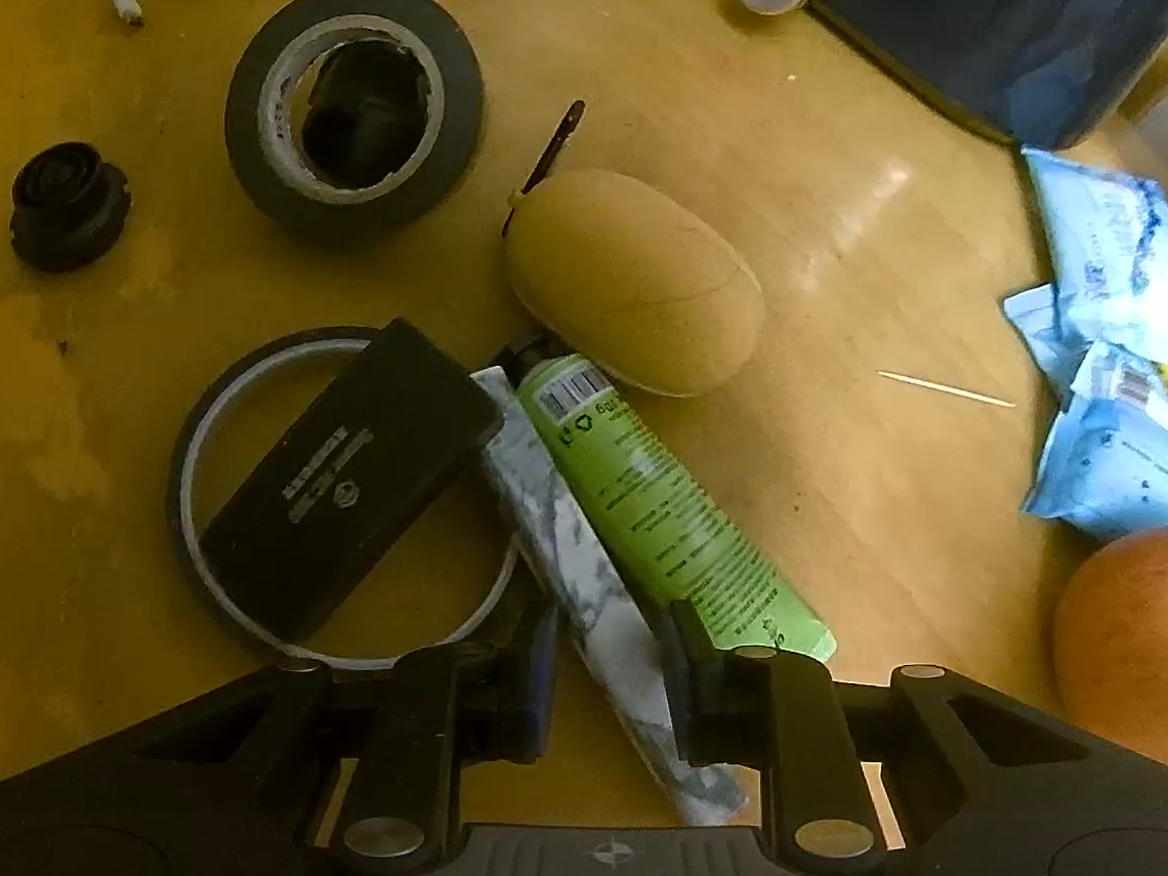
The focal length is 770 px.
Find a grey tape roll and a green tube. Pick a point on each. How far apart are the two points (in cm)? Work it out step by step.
Grey tape roll: at (388, 74), depth ≈ 19.4 cm
Green tube: at (661, 527), depth ≈ 17.6 cm
Difference in the image plane ≈ 14.3 cm
Depth difference = 19.4 - 17.6 = 1.8 cm
Distance = sqrt(difference in the image plane^2 + depth difference^2) = sqrt(14.3^2 + 1.8^2) = 14.4 cm
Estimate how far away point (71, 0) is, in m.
0.225
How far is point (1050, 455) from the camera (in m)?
0.240
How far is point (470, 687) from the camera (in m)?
0.095
